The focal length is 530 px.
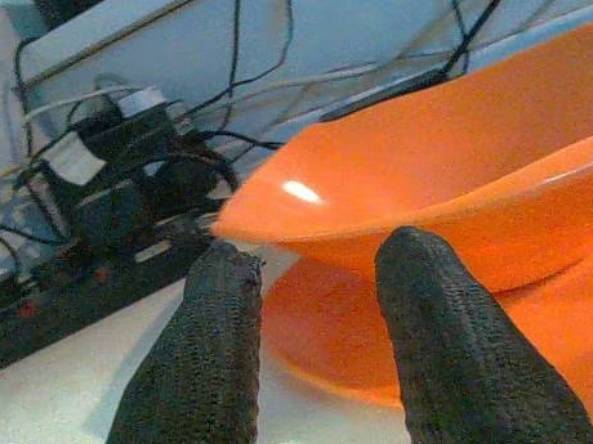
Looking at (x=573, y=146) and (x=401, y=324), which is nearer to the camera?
(x=401, y=324)

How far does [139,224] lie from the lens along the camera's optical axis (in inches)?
14.36

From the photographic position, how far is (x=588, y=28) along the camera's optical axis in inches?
9.79

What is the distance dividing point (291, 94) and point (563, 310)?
451 mm

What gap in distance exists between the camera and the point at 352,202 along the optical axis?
277 millimetres

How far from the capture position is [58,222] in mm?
603

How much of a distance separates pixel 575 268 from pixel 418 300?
5.45 inches

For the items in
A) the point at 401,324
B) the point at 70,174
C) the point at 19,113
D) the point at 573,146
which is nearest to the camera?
the point at 401,324

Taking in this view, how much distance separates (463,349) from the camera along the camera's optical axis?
0.065 m

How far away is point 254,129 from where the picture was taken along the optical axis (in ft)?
1.976

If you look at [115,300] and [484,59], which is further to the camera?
[484,59]

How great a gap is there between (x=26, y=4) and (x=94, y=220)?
1.730 ft

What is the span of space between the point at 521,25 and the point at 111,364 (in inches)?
18.71

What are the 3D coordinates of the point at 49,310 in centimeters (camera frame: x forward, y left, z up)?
(36.0, 17.4, -6.3)

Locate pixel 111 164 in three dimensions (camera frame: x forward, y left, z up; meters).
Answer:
(0.538, 0.194, 0.060)

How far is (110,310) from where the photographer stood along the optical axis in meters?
0.368

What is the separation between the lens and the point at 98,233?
0.355 meters
